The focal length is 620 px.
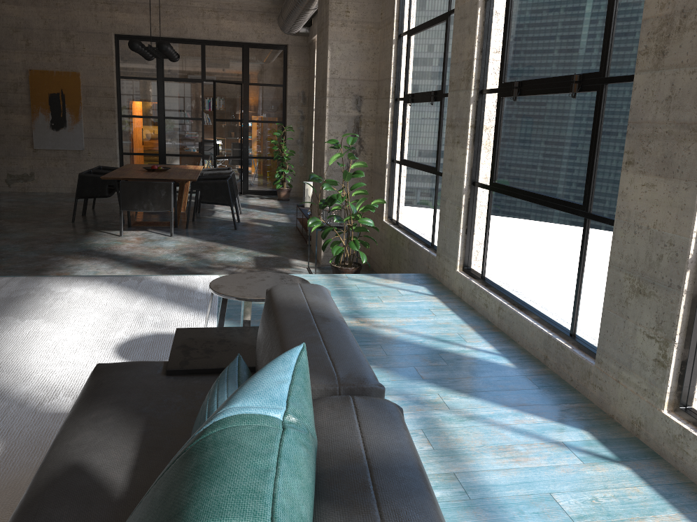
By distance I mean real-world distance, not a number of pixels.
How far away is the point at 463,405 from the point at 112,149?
1143 cm

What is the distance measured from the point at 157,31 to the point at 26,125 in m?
3.13

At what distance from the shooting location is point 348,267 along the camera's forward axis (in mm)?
6117

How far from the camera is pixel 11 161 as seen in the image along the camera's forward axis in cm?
1217

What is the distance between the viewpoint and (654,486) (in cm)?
218

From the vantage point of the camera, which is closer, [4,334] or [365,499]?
[365,499]

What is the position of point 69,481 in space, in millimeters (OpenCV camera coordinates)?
(-637, 504, 1420)

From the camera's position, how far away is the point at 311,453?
0.88m

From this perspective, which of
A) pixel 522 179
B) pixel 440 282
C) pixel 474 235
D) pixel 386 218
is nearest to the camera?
pixel 522 179

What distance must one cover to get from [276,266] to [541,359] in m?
4.22

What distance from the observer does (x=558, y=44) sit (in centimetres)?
326

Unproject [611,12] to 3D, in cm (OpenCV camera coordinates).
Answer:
(118, -112, 278)

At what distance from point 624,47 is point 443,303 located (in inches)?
81.6

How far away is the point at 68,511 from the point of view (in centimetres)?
133

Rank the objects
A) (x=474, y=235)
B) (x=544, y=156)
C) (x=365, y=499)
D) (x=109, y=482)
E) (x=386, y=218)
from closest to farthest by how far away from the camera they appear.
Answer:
(x=365, y=499), (x=109, y=482), (x=544, y=156), (x=474, y=235), (x=386, y=218)

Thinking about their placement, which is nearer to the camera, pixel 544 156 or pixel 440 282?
pixel 544 156

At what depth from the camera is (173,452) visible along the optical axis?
1541mm

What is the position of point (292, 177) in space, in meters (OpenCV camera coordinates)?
(-1.19, -1.80, 13.26)

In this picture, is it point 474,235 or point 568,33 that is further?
point 474,235

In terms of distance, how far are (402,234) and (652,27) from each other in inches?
143

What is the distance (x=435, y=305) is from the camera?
422 centimetres

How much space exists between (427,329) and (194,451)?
296 centimetres

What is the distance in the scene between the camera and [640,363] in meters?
2.50
